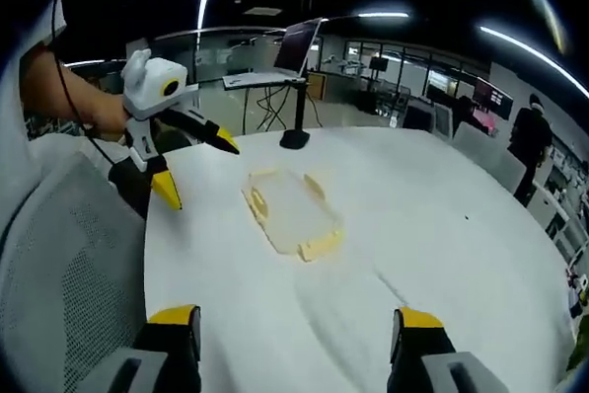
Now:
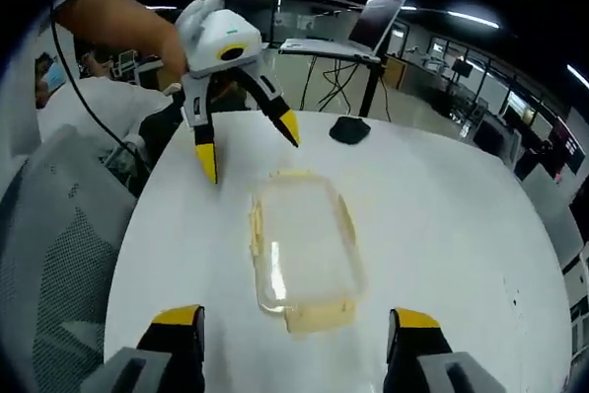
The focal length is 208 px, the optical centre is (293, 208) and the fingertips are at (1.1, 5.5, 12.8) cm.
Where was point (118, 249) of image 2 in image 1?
[141, 271]
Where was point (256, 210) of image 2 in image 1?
[251, 195]
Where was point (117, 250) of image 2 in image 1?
[140, 272]
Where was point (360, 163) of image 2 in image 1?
[310, 159]
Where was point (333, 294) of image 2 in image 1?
[323, 229]
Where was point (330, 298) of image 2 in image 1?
[322, 231]
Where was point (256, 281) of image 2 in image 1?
[267, 237]
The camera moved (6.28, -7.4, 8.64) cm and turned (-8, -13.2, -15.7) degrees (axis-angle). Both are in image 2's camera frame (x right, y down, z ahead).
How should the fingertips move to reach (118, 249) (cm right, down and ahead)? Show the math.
Match in image 1: (141, 271)
Lens distortion: too large to triangulate
Depth by eye ≈ 19.9 cm
Right of the camera ≈ -23.1 cm
Down from the camera ≈ 5.3 cm
Offset = (right, down, depth) - fingertips = (-23.1, 5.3, 19.9) - (1.1, 5.5, 12.8) = (-24.2, -0.2, 7.1) cm
Between the fingers? no
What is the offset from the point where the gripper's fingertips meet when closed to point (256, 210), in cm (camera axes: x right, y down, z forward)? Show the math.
Match in image 1: (251, 195)
Lens distortion: small
Corrected for the turn = (251, 195) rotated by (8, 13.2, 15.7) degrees = (308, 162)
Parallax in x = 308 - 256 = 52 px
Pixels from centre = 308 - 293 = 15 px
Depth = (focal length * move right - pixels from centre * move ahead) / parallax = (208 * 6.28 - 15 * 8.64) / 52 = (1306.24 - 129.6) / 52 = 1176.64 / 52 = 22.6 cm
Right of the camera ≈ -4.2 cm
Down from the camera ≈ 0.2 cm
Offset = (right, down, depth) - fingertips = (-4.2, 0.2, 22.6) - (1.1, 5.5, 12.8) = (-5.3, -5.3, 9.8) cm
Between the fingers? no
